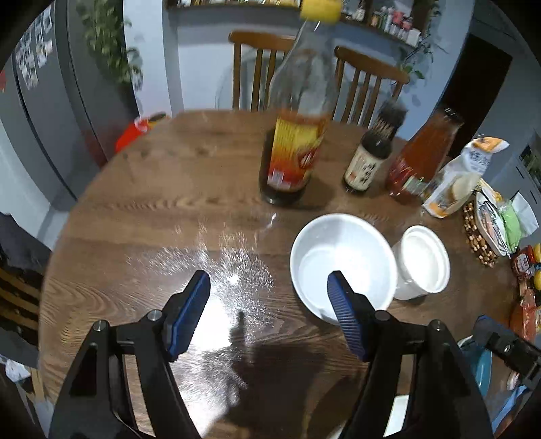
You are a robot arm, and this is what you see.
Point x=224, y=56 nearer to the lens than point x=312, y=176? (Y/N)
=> N
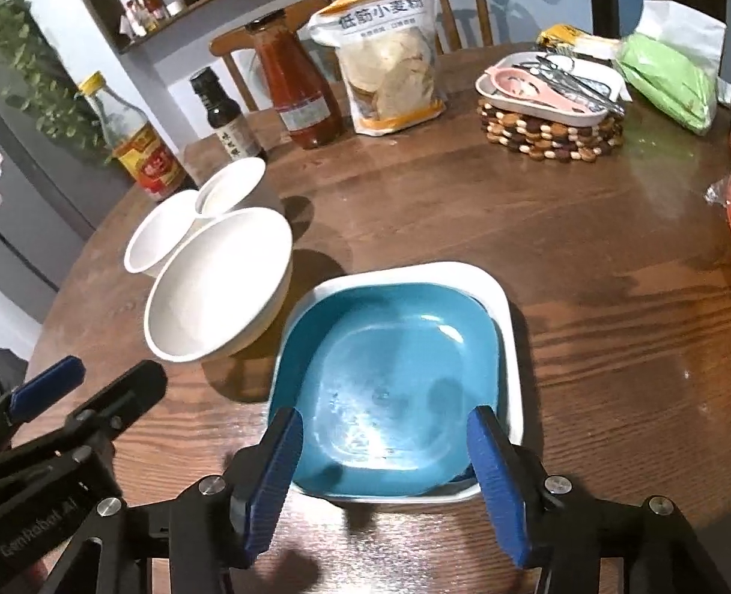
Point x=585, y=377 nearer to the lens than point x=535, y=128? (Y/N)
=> Y
